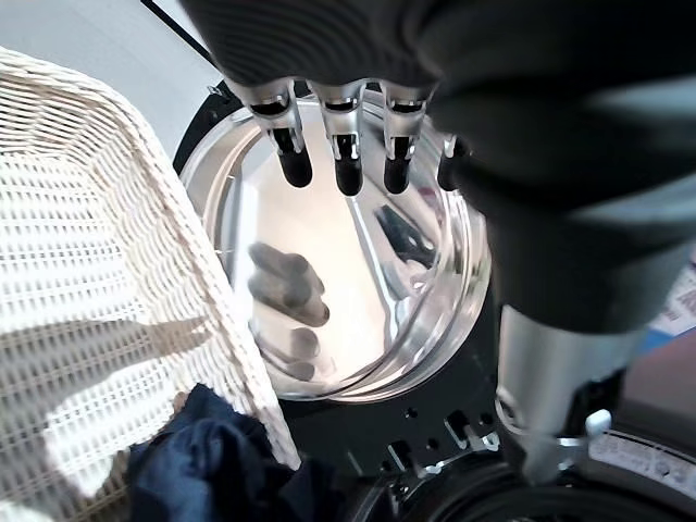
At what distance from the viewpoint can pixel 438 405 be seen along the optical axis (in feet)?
1.020

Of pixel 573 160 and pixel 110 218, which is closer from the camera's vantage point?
pixel 573 160

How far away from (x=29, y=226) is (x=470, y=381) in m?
0.363

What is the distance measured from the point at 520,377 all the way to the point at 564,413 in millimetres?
13

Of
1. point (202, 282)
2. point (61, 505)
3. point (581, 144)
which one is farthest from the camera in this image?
point (202, 282)

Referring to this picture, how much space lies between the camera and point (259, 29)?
0.068 m

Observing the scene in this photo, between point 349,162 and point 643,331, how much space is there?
147 mm

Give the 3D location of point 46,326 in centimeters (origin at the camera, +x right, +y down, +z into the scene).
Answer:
(-21.1, 3.2, 23.2)

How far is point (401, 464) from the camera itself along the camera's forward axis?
316mm

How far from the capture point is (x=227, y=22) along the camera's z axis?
68 millimetres

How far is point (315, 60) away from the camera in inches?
2.79

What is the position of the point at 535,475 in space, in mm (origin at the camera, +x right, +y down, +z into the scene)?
(50, 54, 95)

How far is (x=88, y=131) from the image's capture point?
272mm

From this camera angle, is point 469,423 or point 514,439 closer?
point 514,439

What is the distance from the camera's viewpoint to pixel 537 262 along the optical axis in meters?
0.062

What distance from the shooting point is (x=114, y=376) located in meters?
0.253

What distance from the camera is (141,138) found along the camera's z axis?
27.2 cm

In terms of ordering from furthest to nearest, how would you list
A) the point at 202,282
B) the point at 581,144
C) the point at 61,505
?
1. the point at 202,282
2. the point at 61,505
3. the point at 581,144

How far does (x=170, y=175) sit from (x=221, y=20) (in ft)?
0.803

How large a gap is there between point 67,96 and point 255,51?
272mm

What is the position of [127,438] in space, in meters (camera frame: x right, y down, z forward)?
(-0.162, 0.113, 0.242)

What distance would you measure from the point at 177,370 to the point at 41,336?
0.301ft
